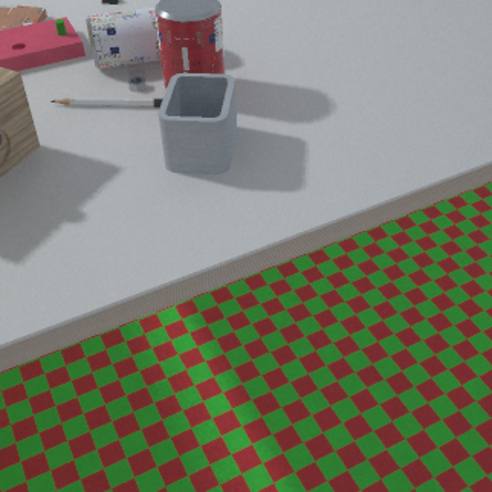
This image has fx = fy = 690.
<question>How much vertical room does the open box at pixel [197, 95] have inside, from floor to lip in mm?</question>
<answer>About 58 millimetres.</answer>
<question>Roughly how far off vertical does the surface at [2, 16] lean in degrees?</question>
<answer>About 77 degrees.</answer>
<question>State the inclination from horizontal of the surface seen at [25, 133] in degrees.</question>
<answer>About 90 degrees.</answer>
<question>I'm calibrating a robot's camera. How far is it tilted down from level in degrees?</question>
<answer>About 44 degrees.</answer>
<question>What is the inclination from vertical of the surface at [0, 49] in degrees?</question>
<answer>About 90 degrees.</answer>
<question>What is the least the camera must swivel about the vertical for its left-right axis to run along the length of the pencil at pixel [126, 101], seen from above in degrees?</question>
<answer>About 4 degrees.</answer>
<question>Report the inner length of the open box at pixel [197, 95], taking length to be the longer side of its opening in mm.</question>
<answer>About 78 millimetres.</answer>
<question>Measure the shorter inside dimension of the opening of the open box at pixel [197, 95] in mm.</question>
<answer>About 55 millimetres.</answer>
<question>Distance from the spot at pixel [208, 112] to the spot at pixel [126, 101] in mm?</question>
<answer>About 109 millimetres.</answer>
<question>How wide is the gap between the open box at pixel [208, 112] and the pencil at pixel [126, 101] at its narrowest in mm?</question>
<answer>About 40 millimetres.</answer>
